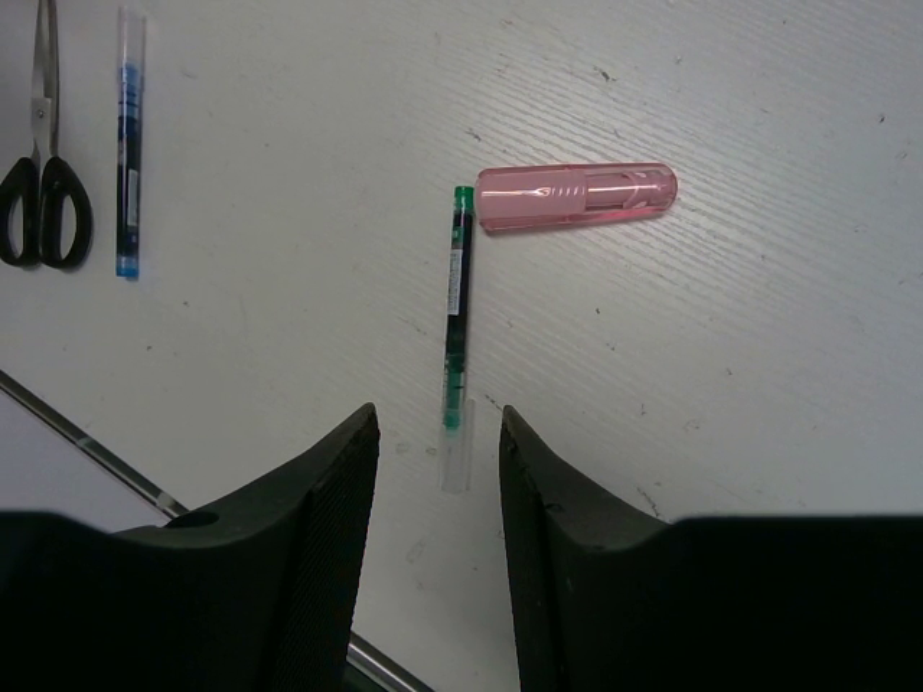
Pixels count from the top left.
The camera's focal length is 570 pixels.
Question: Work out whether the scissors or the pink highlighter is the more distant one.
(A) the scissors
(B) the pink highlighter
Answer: A

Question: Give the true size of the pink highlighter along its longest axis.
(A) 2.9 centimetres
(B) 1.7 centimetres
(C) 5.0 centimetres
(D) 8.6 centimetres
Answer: D

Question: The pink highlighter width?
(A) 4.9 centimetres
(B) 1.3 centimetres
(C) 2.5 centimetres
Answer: C

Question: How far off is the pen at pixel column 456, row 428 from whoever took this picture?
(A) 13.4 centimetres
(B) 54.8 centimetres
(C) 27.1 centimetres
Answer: C

